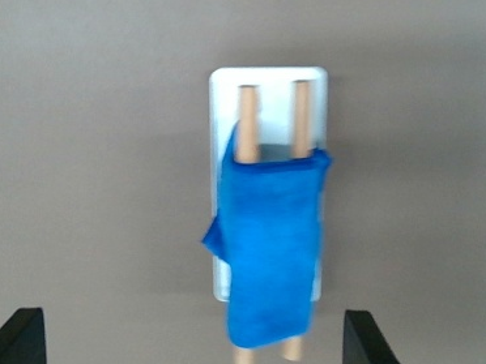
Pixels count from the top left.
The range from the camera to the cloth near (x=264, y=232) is 382 mm.
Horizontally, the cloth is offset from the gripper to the right.
